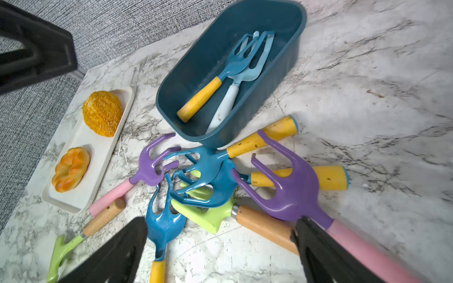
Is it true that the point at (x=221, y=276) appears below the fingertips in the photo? Yes.
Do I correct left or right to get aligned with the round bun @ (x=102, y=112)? Easy: left.
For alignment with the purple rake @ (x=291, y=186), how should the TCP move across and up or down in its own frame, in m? Move the gripper 0.078 m to the right and 0.037 m down.
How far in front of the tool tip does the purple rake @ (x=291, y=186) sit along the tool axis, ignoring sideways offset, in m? Close to 0.073 m.
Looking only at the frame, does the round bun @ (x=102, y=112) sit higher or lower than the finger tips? In the frame, the round bun @ (x=102, y=112) appears higher than the finger tips.
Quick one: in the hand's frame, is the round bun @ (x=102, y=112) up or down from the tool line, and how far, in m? The TCP, moving up or down in the gripper frame to center on the round bun @ (x=102, y=112), needs to go 0.033 m down.
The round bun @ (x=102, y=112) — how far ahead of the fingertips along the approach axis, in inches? Close to 11.8 in.
